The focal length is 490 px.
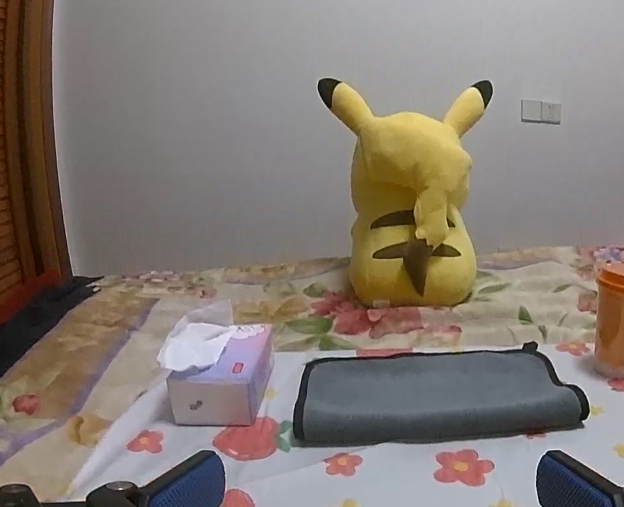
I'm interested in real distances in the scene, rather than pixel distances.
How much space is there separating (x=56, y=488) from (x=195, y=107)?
162.4 centimetres

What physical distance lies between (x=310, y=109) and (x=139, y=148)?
0.688 meters

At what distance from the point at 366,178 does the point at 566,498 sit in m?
0.792

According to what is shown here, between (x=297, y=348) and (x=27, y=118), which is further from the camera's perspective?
(x=27, y=118)

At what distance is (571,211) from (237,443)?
178.4 cm

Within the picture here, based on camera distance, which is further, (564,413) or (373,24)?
(373,24)

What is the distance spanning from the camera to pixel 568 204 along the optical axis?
5.817 ft

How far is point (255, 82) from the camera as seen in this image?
1759 millimetres

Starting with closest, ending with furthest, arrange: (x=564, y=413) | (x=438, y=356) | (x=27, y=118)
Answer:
(x=564, y=413) < (x=438, y=356) < (x=27, y=118)

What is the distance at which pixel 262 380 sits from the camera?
525mm

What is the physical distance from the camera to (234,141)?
5.933ft

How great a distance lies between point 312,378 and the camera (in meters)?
0.548

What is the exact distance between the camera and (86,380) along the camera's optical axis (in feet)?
1.988

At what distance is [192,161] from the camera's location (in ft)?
6.019

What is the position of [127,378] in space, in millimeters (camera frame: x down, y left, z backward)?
(160, 258, -620)

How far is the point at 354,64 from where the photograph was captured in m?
1.725

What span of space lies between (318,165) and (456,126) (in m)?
0.934

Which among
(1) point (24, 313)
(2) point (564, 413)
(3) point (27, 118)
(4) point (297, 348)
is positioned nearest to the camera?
(2) point (564, 413)

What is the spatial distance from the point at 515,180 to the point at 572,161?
0.861 feet

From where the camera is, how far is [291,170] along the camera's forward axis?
1.822 m

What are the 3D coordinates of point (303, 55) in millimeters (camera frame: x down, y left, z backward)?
(-751, 52, -1727)

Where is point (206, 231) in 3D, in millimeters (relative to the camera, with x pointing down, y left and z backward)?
(-94, 417, -1892)

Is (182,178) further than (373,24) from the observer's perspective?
Yes
